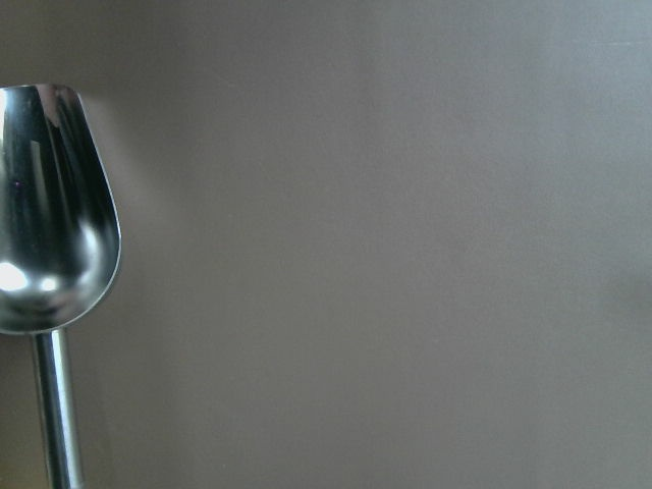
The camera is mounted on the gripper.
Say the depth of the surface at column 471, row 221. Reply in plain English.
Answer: The range from the camera to the surface at column 471, row 221 is 13.0 inches.
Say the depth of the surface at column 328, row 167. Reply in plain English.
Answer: The range from the camera to the surface at column 328, row 167 is 12.3 inches.
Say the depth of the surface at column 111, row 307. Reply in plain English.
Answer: The range from the camera to the surface at column 111, row 307 is 12.0 inches.
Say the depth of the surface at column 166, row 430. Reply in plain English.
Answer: The range from the camera to the surface at column 166, row 430 is 12.6 inches.
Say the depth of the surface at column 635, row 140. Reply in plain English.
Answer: The range from the camera to the surface at column 635, row 140 is 13.3 inches.
